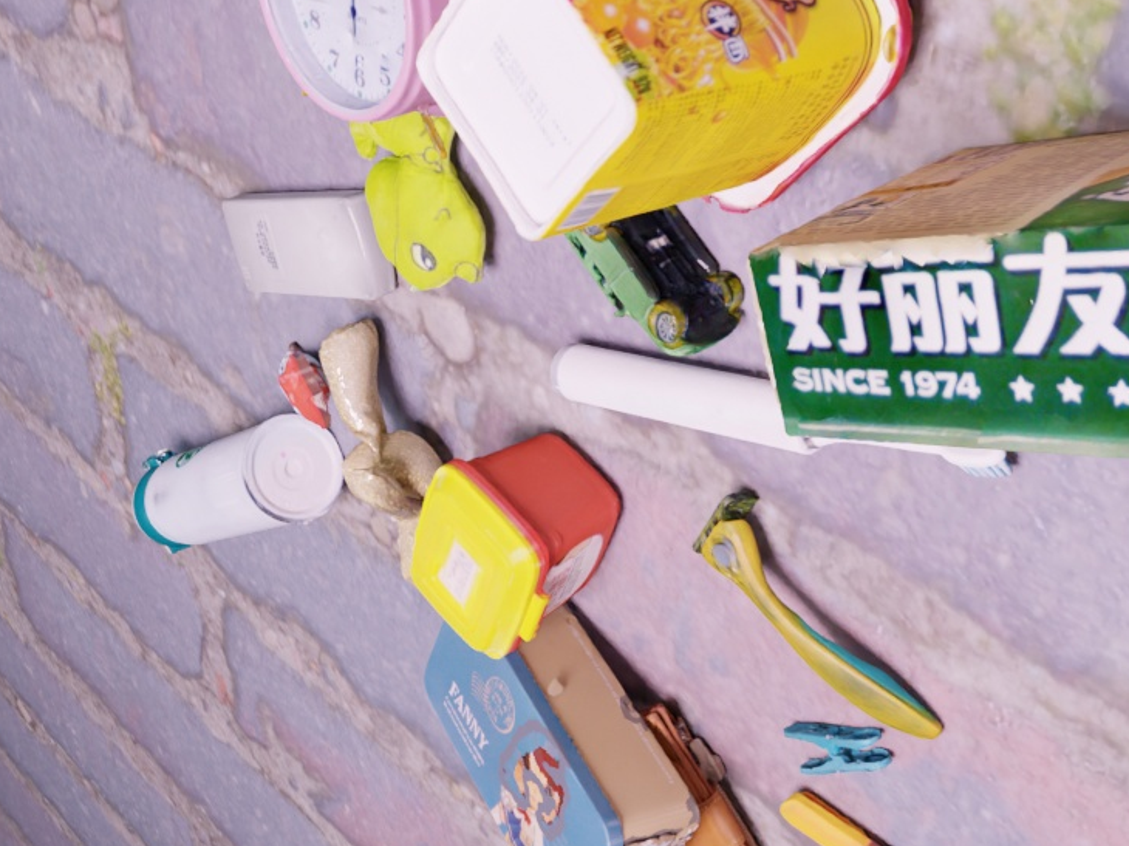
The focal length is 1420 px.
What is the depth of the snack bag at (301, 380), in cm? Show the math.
Edges: (291, 342), (323, 428)
Real size across the line of sight ≈ 5.3 cm
Size in the image = √((323 - 291)² + (428 - 342)²) = 92 px
Distance = focal length · real size / size in the image = 1420 · 5.3 / 92 = 81.8 cm
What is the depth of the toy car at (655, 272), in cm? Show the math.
Edges: (613, 221), (718, 342)
Real size across the line of sight ≈ 6.5 cm
Size in the image = √((718 - 613)² + (342 - 221)²) = 160 px
Distance = focal length · real size / size in the image = 1420 · 6.5 / 160 = 57.7 cm
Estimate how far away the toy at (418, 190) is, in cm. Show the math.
Edges: (399, 115), (442, 287)
Real size across the line of sight ≈ 8.4 cm
Size in the image = √((442 - 399)² + (287 - 115)²) = 177 px
Distance = focal length · real size / size in the image = 1420 · 8.4 / 177 = 67.4 cm
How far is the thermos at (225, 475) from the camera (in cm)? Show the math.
Edges: (133, 508), (343, 455)
Real size across the line of sight ≈ 14.3 cm
Size in the image = √((343 - 133)² + (508 - 455)²) = 217 px
Distance = focal length · real size / size in the image = 1420 · 14.3 / 217 = 93.6 cm
